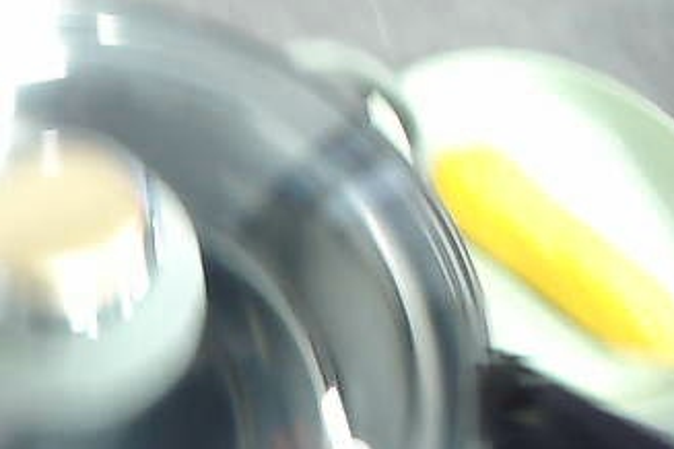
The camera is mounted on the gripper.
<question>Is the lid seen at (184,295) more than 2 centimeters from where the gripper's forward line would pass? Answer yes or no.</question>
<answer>yes</answer>
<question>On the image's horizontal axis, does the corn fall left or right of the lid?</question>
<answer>right</answer>
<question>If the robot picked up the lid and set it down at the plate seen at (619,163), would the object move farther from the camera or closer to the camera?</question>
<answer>farther</answer>
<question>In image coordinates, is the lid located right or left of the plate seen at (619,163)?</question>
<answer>left</answer>
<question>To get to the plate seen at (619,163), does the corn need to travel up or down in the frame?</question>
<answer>up</answer>
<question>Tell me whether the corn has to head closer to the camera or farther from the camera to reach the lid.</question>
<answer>closer</answer>
